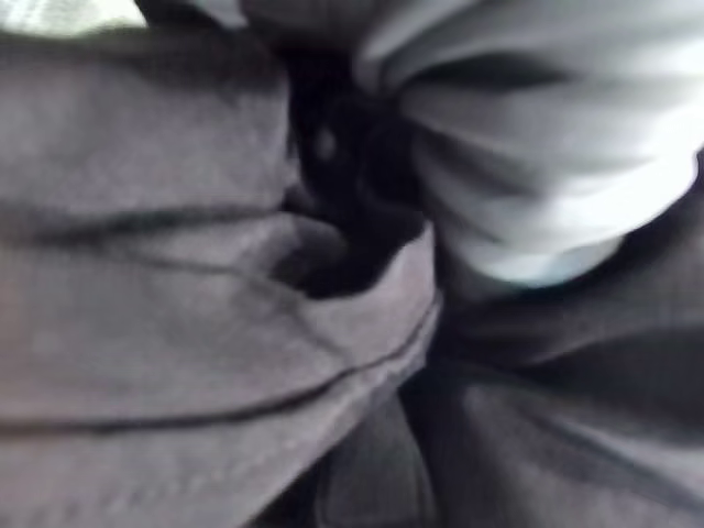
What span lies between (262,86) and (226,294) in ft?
0.13

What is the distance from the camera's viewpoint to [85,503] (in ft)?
0.13

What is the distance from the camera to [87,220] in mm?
50

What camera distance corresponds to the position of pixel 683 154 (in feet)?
0.15

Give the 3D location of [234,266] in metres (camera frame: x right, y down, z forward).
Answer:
(-0.022, -0.003, 0.060)

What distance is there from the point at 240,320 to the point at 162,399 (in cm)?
1.5

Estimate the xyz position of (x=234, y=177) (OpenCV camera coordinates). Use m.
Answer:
(-0.023, -0.020, 0.063)

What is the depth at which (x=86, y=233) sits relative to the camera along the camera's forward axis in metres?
0.05

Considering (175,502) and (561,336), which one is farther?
(561,336)

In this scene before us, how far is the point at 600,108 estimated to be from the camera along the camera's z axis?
0.135ft

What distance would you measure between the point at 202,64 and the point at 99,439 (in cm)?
6.0

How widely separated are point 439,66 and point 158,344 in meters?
0.06

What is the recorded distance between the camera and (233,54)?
61mm

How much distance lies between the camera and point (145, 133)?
55mm

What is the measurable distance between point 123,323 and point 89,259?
0.035 feet

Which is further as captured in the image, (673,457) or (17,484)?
(673,457)

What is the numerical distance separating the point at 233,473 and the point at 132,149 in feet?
0.17

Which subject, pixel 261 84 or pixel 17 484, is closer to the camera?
pixel 17 484

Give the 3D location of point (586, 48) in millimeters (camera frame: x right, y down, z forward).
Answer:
(25, -26, 38)

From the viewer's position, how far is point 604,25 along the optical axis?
0.04m

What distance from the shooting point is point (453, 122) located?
52 mm
